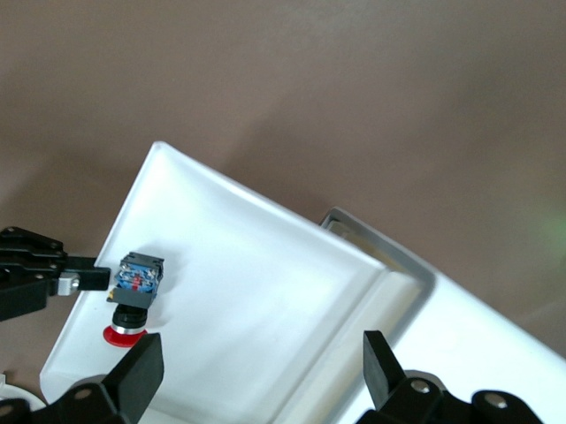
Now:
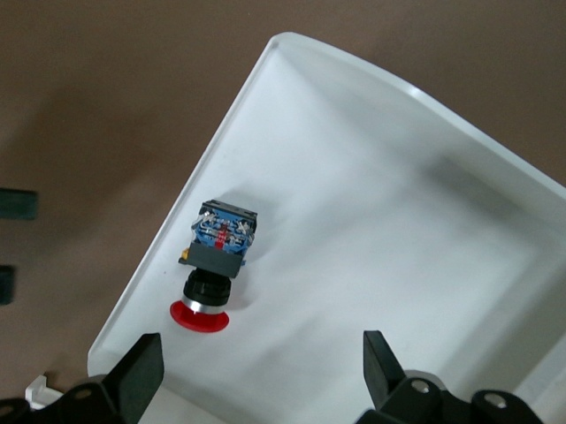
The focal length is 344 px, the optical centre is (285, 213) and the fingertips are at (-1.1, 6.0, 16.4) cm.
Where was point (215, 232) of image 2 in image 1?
[131, 279]
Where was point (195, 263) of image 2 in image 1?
[118, 301]
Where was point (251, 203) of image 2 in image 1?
[160, 253]
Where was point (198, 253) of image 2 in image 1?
[120, 294]
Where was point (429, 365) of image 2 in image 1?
[290, 349]
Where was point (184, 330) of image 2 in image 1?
[114, 347]
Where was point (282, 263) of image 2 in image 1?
[188, 291]
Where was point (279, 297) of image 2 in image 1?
[188, 315]
